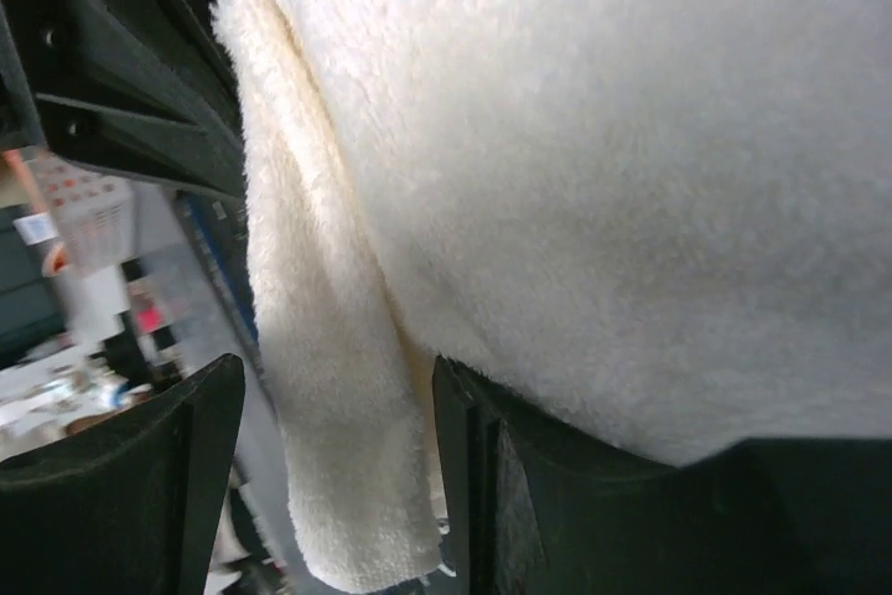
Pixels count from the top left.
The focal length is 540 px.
In the left-right direction, the towel at pixel (497, 222) is displaced from the claw by 32 mm right.
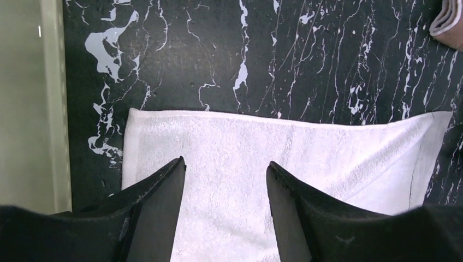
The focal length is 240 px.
In the left-right direction, the towel at pixel (367, 163) is displaced from the claw by 226 mm right.
